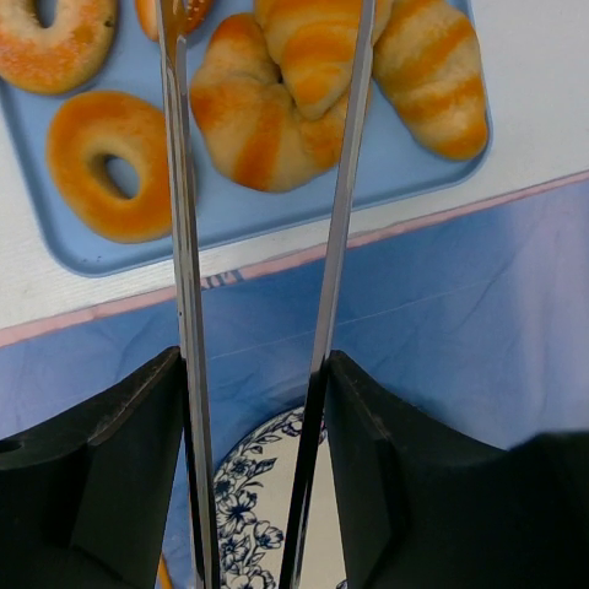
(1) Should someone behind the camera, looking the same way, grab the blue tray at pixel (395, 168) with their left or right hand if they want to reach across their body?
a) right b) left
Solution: b)
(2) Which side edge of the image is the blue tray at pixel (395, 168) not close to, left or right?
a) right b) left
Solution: b)
